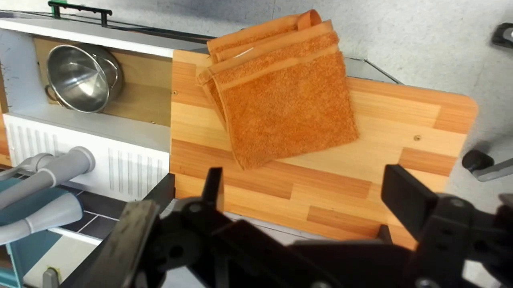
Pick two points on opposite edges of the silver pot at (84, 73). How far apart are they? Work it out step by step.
Actual size ≈ 13.8 cm
Edge pixels: (48, 78), (122, 78)
Size in the image = 122 - 48 = 74 px
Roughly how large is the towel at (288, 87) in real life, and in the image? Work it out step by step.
Actual size ≈ 17.9 cm
Edge pixels: (214, 108), (345, 72)
Size in the image = sqrt((345 - 214)^2 + (108 - 72)^2) = 136 px
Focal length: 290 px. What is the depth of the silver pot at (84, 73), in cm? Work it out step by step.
Distance = focal length * actual size / size in the image = 290 * 13.8 / 74 = 54.1 cm
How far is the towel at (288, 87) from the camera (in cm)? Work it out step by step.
Distance = focal length * actual size / size in the image = 290 * 17.9 / 136 = 38.2 cm
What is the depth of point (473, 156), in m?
0.923
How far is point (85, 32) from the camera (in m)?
0.463
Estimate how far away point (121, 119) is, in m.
0.570
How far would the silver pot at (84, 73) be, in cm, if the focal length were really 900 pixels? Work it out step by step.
Distance = focal length * actual size / size in the image = 900 * 13.8 / 74 = 167.8 cm
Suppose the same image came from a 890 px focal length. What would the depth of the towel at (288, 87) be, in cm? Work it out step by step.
Distance = focal length * actual size / size in the image = 890 * 17.9 / 136 = 117.1 cm
